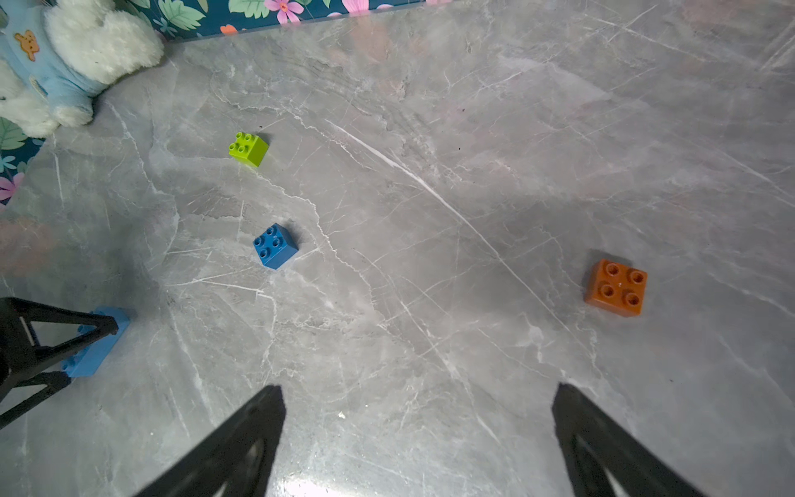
> Suppose someone exchanges the positions of the blue brick at pixel [274, 244] and the orange brick at pixel [617, 287]; where would the blue brick at pixel [274, 244] sit relative to the orange brick at pixel [617, 287] in the photo, right or left?
right
> Hauling the orange brick at pixel [617, 287] over to the blue brick at pixel [274, 244], which side of the orange brick at pixel [617, 287] is the trailing side, right or left?
right
